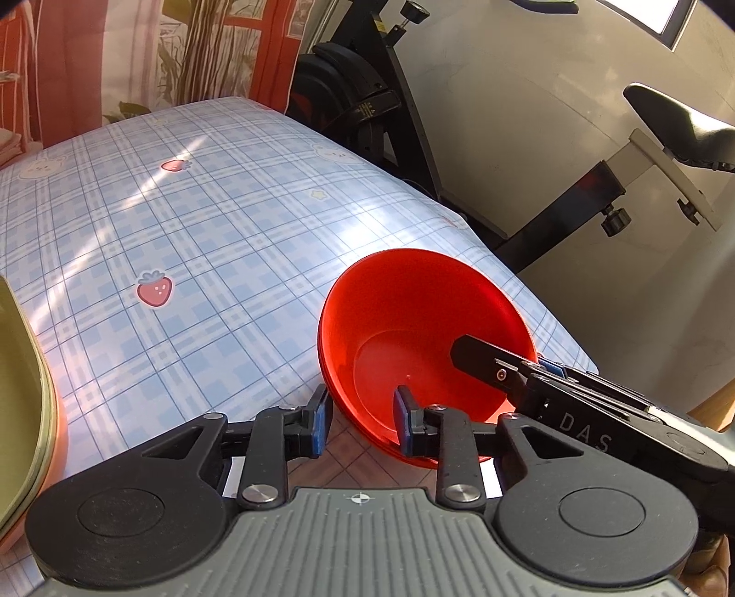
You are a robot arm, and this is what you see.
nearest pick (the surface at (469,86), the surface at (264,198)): the surface at (264,198)
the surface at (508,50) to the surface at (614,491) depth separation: 567 millimetres
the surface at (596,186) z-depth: 427 millimetres
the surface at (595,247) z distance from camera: 688 millimetres
